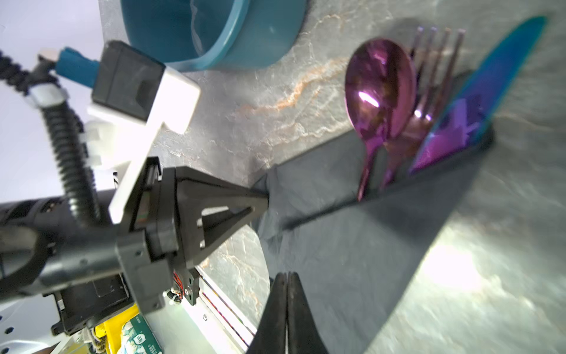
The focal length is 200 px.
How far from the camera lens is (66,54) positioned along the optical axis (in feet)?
0.32

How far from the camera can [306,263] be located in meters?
0.17

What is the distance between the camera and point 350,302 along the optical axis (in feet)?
0.48

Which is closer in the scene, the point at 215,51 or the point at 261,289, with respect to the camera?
the point at 215,51

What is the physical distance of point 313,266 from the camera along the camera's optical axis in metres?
0.16

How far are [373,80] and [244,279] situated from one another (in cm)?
24.6

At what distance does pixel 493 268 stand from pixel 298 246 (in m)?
0.12

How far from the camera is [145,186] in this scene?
0.14 m

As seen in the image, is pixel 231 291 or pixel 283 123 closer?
pixel 283 123

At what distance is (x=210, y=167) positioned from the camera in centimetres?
25.1

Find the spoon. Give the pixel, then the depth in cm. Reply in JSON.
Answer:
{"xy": [379, 88], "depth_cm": 10.9}

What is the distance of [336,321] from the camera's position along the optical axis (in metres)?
0.16

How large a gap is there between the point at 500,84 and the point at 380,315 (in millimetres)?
142

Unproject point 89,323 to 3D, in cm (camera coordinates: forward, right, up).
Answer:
(25.9, -25.7, -18.7)

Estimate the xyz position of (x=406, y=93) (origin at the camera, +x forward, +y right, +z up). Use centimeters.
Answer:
(10.4, 6.3, 3.7)

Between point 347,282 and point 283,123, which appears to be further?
point 283,123

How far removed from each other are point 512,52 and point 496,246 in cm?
8.7

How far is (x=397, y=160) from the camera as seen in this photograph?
120 millimetres
